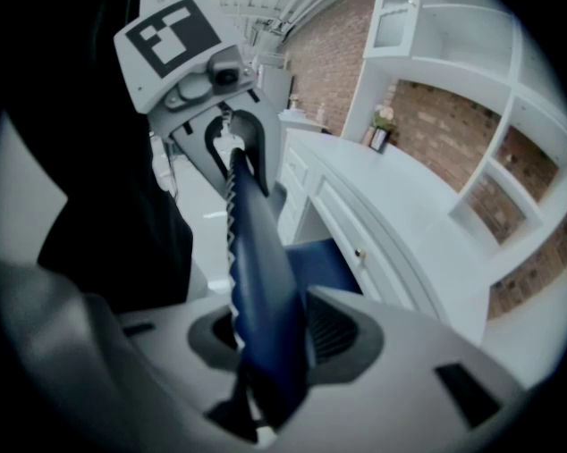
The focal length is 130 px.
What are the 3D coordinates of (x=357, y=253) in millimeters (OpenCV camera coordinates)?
(159, 59, 262)

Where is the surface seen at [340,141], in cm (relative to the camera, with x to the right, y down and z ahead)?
(31.2, -47.2, 62.8)

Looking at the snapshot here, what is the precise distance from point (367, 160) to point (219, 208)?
1.27 meters

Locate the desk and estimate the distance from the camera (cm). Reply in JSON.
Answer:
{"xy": [390, 212], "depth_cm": 22.7}

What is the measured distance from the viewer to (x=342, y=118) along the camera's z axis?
981 millimetres

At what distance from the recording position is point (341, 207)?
32.9cm

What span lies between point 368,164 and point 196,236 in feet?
4.12

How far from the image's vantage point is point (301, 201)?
568 millimetres

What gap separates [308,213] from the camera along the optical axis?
57.4cm

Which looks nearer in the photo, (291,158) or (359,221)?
(359,221)

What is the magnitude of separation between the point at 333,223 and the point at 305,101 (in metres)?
2.12

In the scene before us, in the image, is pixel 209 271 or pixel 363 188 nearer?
pixel 363 188

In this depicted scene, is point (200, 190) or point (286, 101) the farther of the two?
point (286, 101)

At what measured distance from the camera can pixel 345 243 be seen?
328 mm

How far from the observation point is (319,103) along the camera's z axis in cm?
121.6

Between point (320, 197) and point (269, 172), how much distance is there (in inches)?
12.56

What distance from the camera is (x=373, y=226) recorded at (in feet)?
0.79

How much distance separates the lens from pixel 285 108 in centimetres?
202.0
